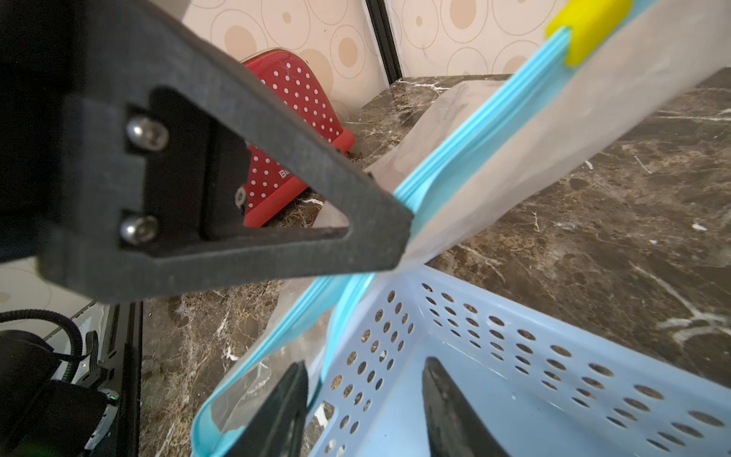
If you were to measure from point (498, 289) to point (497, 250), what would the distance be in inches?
1.58

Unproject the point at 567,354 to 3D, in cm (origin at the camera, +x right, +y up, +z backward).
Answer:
(9.8, -5.7, -12.3)

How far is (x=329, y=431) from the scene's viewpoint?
0.156 m

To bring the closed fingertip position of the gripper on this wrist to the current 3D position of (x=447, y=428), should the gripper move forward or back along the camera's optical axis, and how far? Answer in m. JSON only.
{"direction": "back", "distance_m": 0.027}

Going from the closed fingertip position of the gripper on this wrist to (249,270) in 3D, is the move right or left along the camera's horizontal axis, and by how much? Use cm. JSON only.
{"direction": "left", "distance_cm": 3.0}

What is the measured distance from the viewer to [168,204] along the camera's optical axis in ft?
0.212

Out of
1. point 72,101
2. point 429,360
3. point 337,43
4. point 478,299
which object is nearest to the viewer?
point 72,101

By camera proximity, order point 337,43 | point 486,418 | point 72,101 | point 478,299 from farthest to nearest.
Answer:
point 337,43
point 486,418
point 478,299
point 72,101

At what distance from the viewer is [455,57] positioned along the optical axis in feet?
1.844

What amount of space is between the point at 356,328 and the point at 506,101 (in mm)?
135

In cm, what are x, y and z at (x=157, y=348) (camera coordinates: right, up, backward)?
(-27.4, -15.0, -33.7)

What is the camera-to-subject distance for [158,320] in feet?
1.242

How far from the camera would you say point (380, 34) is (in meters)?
0.640

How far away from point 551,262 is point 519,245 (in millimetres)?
29

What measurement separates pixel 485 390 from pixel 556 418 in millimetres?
40

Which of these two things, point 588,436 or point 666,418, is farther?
point 588,436

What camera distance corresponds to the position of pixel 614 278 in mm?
195

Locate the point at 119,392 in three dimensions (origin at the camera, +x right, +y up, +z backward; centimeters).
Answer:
(-28.6, -18.0, -29.8)

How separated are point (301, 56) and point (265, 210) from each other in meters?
0.367

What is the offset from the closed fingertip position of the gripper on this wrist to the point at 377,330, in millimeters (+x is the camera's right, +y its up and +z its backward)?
(8, -14, -77)

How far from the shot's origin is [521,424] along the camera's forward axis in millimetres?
160

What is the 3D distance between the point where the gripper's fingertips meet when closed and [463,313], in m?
0.090

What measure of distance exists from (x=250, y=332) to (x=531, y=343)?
279 millimetres

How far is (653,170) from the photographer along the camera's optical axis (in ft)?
0.784

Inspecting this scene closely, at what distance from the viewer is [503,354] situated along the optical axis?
16.2cm

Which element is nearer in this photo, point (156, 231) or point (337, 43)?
point (156, 231)
